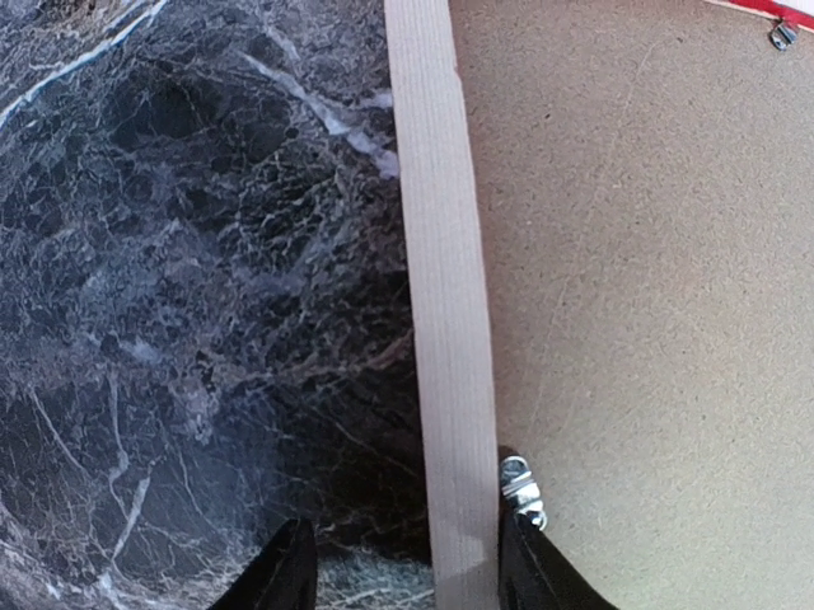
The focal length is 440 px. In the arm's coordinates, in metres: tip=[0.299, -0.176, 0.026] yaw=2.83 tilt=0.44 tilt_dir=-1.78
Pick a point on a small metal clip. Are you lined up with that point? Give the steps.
Small metal clip: at (518, 486)
Spot straight below the gripper: (408, 510)
Error right in the picture ≈ 0.028 m
Error up in the picture ≈ 0.008 m
Picture right, in the arm's axes = (cos(yaw), sin(yaw)) = (cos(2.83), sin(2.83)) = (-0.952, 0.307)
Picture up, in the arm's axes = (-sin(yaw), cos(yaw)) = (-0.307, -0.952)
Move = error right * picture right + error up * picture up = 0.028 * (-0.952, 0.307) + 0.008 * (-0.307, -0.952) = (-0.029, 0.001) m
Target = tip + move = (0.299, -0.176) + (-0.029, 0.001) = (0.270, -0.175) m
Distance to move = sqrt((-0.029)^2 + 0.001^2) = 0.029 m
Lined up (within 0.02 m)? 0.029 >= 0.02, so no
